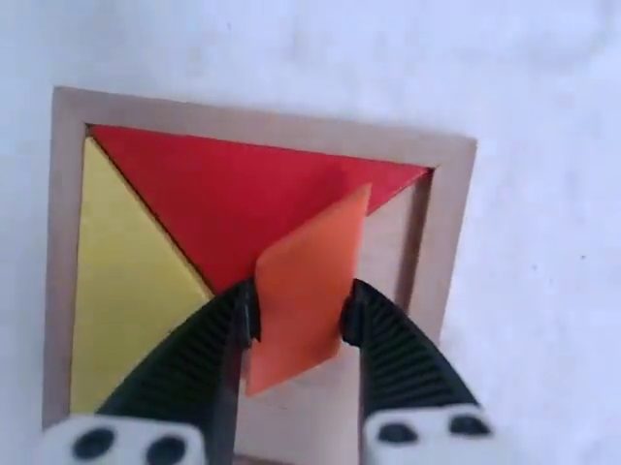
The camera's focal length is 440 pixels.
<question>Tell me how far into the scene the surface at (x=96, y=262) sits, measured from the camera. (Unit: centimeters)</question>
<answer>15.5</answer>
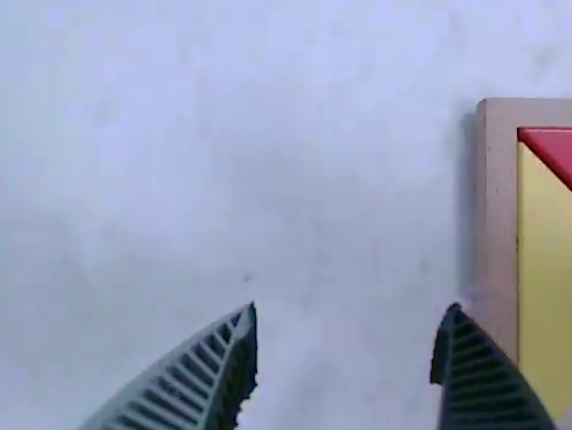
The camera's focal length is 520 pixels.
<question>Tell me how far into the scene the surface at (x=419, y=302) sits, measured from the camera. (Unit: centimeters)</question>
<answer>16.0</answer>
